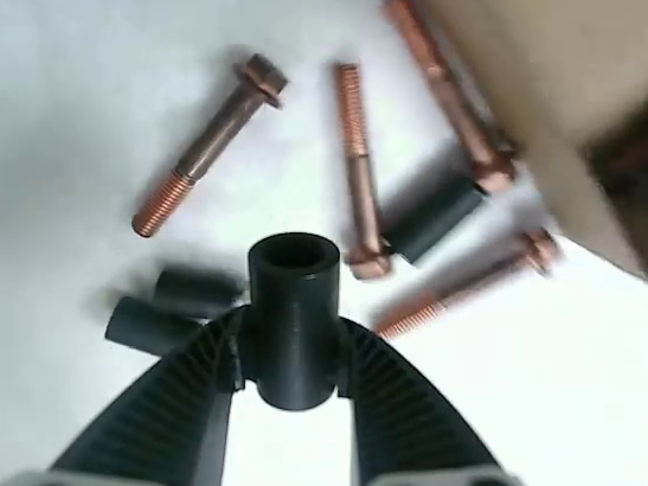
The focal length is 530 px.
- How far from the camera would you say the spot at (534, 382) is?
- 0.225 meters
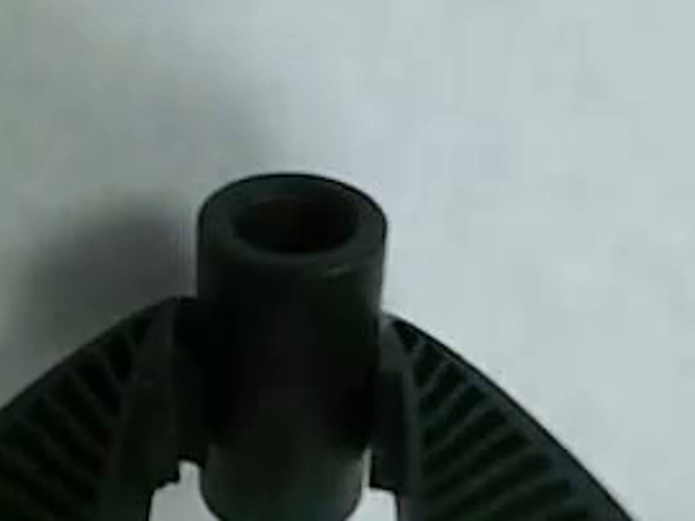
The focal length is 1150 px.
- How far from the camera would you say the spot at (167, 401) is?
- 0.120 meters
